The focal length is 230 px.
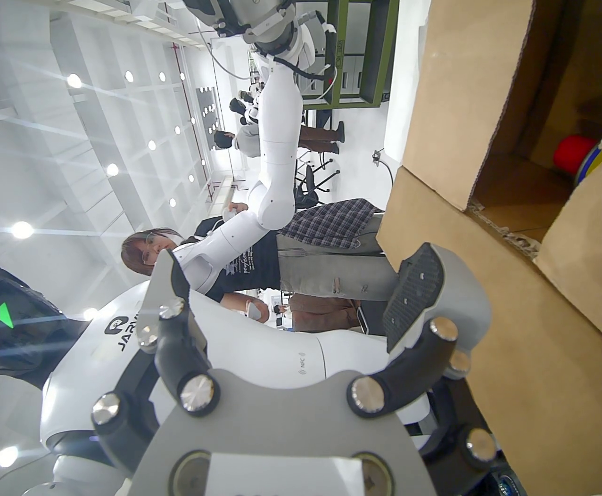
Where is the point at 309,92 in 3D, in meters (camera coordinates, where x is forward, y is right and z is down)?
(1.741, 0.067, -1.262)

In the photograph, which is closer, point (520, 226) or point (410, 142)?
point (520, 226)

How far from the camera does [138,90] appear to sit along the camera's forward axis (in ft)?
14.181

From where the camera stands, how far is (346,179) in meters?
2.972

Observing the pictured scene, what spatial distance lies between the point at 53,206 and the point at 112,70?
2.838 m

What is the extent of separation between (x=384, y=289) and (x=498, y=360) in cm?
77.7

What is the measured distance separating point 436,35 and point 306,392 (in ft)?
0.949

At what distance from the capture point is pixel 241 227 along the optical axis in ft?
1.809

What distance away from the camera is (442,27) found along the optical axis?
17.5cm

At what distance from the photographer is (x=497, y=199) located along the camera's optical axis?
0.649 ft

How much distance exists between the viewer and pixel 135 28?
158.06 inches

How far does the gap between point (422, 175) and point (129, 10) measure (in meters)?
6.422

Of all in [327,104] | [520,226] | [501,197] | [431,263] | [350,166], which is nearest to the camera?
[431,263]

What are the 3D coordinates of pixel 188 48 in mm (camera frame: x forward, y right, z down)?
(5148, -2864, -5082)

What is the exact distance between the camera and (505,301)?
0.154 metres

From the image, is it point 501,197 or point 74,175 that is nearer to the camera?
point 501,197

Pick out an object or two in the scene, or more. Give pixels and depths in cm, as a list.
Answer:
- cardboard [470,93]: 16.2 cm

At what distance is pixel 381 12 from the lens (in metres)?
1.308
